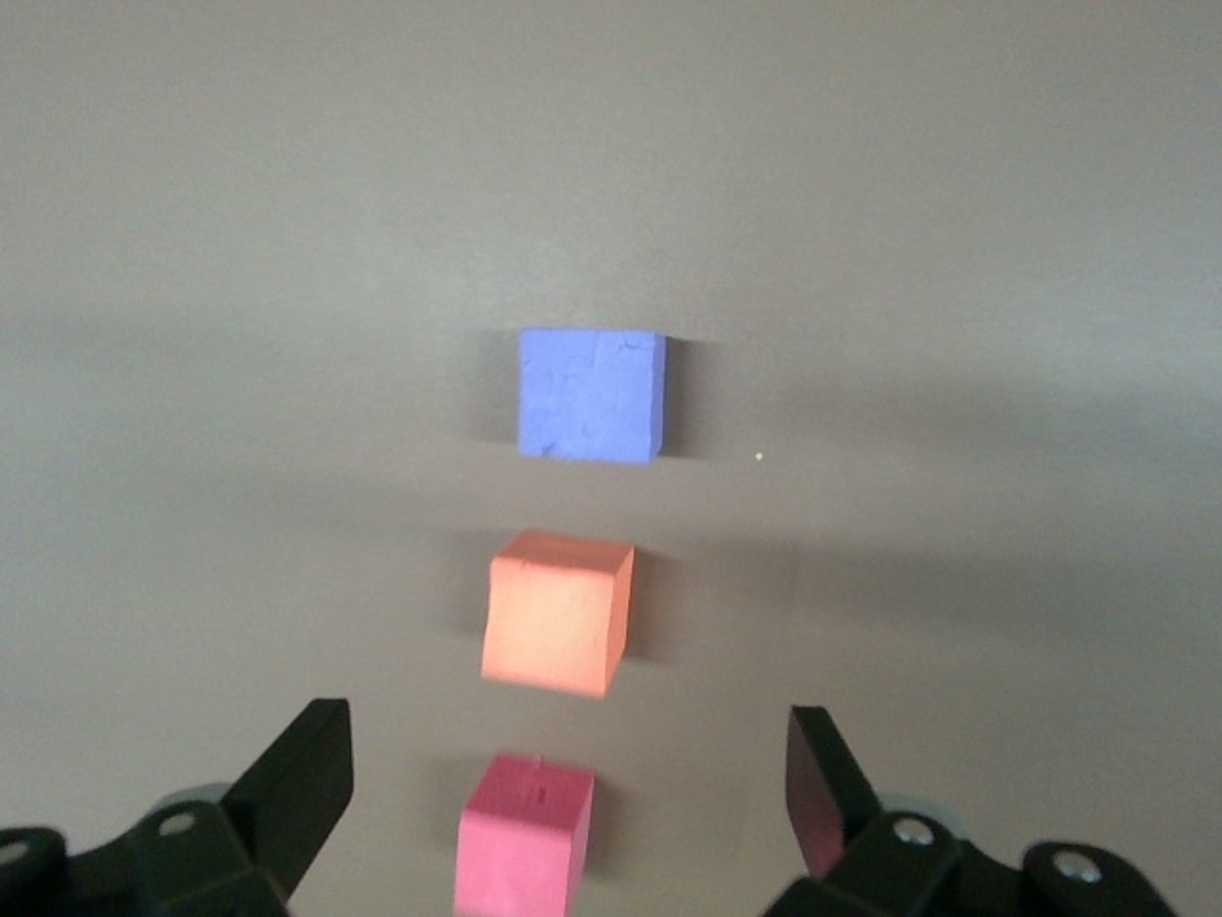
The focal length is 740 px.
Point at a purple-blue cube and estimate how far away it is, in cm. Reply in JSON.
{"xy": [592, 392], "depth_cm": 33.2}
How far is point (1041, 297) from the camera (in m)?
0.350
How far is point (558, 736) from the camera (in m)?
0.427
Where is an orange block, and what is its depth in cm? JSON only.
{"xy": [558, 597], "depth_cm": 35.2}
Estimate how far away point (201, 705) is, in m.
0.461
